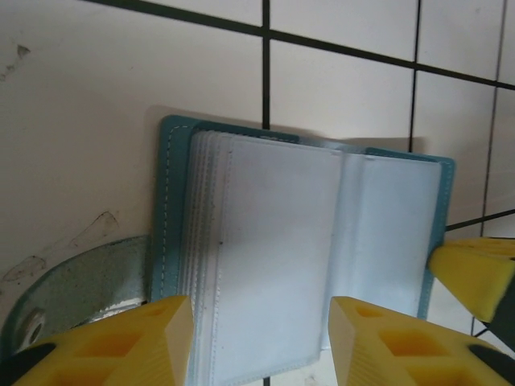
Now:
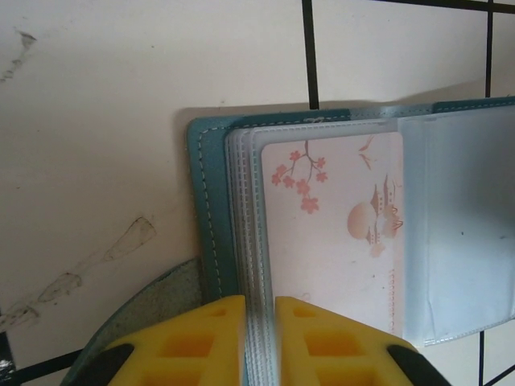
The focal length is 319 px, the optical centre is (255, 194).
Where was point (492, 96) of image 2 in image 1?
[415, 136]
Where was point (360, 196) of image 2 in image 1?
[298, 209]
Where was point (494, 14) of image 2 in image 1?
[418, 72]
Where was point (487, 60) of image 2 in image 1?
[411, 107]
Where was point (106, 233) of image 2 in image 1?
[73, 223]
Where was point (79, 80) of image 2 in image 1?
[64, 89]
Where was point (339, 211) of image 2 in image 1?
[280, 221]
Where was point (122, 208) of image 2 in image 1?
[90, 202]
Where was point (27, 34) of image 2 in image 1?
[23, 47]
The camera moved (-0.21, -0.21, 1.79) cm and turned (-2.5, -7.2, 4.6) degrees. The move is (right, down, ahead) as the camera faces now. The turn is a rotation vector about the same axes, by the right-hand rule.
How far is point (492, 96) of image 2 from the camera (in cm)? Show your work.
In image 1: (415, 136)
Lens distortion: small
Without the rotation = (415, 136) rotated by (2.5, 7.2, -4.6) degrees = (464, 101)
Parallax in x = 464 - 492 = -28 px
Pixels from centre = 464 - 255 = 209 px
Depth = (focal length × move right - pixels from centre × move ahead) / parallax = (319 × (-0.21) - 209 × 1.79) / (-28) = (-66.99 - 374.11) / (-28) = -441.1 / (-28) = 15.8 cm
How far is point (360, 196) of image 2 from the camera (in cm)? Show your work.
In image 1: (298, 209)
Lens distortion: small
Without the rotation = (298, 209) rotated by (2.5, 7.2, -4.6) degrees = (340, 190)
Parallax in x = 340 - 360 = -20 px
Pixels from centre = 340 - 255 = 85 px
Depth = (focal length × move right - pixels from centre × move ahead) / parallax = (319 × (-0.21) - 85 × 1.79) / (-20) = (-66.99 - 152.15) / (-20) = -219.14 / (-20) = 11.0 cm
